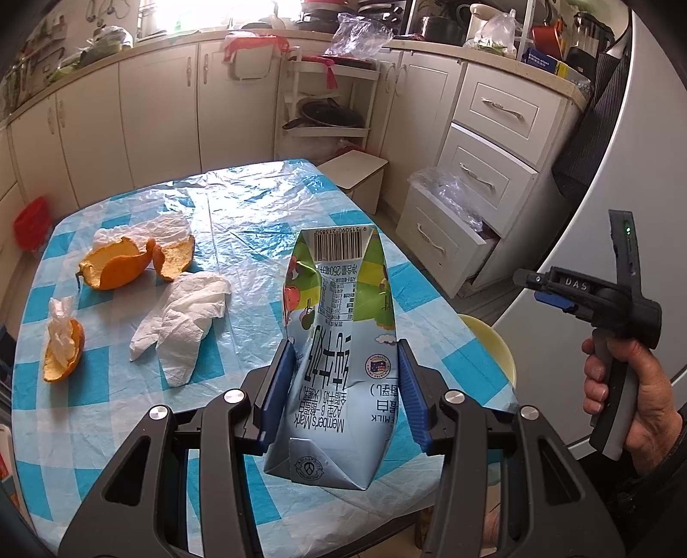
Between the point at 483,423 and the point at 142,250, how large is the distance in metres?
0.33

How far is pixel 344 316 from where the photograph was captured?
113mm

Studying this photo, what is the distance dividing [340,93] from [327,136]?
290mm

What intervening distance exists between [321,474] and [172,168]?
1.35 meters

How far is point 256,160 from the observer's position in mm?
1173

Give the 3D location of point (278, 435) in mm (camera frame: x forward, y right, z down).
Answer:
(81, -23, 56)

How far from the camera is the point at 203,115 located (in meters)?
0.88

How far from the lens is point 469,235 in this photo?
2.079 ft

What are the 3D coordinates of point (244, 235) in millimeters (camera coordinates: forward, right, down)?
(288, -111, -50)

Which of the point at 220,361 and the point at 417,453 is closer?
the point at 417,453

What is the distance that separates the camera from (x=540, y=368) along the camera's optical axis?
44.8 cm

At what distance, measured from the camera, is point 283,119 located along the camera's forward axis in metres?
1.03

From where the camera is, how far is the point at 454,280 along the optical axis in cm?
72.6

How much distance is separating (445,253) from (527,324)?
1.087ft

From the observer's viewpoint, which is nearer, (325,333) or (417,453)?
(325,333)

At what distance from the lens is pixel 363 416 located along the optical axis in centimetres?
8.6

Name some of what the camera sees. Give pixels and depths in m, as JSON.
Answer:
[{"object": "crumpled white tissue", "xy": [185, 318], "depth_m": 0.183}, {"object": "flattened light-blue milk carton", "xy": [339, 335], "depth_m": 0.109}, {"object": "blue checked table", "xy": [241, 215], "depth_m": 0.315}]

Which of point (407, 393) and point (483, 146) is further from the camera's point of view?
point (483, 146)
